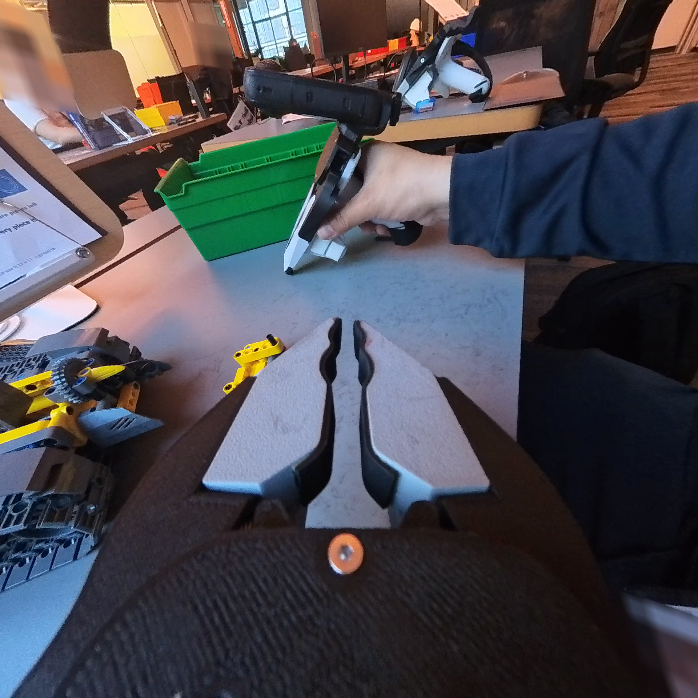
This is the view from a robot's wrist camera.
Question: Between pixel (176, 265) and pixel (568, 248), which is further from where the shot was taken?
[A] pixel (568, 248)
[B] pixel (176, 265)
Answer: B

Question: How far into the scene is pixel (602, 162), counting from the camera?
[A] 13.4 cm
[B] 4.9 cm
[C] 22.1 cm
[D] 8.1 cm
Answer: C

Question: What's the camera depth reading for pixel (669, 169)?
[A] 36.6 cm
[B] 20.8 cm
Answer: B

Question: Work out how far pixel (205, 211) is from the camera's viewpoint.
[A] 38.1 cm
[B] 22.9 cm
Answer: A

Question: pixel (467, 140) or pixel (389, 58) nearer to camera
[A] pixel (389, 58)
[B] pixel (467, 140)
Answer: B

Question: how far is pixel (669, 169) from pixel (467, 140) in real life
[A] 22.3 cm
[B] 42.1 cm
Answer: B

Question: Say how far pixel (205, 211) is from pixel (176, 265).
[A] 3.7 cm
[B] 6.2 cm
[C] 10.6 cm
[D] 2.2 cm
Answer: C

